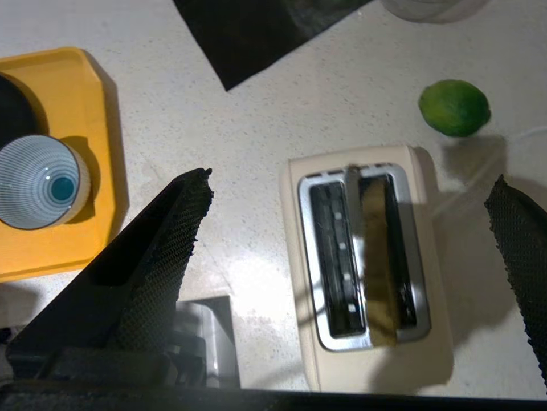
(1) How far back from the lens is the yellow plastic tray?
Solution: 478 mm
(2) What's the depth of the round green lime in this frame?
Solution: 415 mm
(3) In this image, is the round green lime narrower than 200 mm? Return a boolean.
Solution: True
